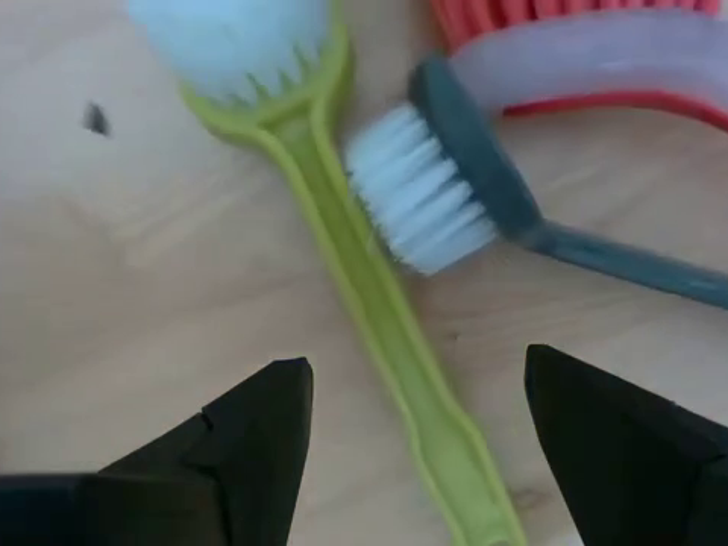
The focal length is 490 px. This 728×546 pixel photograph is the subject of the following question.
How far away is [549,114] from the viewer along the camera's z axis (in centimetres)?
12.5

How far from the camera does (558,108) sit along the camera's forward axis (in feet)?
0.371

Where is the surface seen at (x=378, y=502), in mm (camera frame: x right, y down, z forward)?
(4, 70, 147)

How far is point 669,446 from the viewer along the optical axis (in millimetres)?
62

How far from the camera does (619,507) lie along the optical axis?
0.072 meters

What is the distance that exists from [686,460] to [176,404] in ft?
0.420

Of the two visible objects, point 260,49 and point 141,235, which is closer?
point 260,49

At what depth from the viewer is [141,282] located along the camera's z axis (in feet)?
0.451

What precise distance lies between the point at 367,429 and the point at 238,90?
9.8 cm

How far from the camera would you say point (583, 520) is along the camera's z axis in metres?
0.083

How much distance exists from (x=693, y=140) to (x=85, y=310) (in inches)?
6.75

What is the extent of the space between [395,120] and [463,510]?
111 millimetres

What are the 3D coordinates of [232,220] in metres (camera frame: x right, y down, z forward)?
(-0.036, -0.014, 0.134)

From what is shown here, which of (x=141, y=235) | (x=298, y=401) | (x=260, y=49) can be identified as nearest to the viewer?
(x=298, y=401)

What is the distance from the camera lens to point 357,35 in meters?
0.125

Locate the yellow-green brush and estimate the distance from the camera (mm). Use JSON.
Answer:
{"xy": [381, 317], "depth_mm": 131}

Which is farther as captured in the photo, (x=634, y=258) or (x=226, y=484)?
(x=634, y=258)

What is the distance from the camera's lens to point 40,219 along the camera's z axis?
13.5 cm
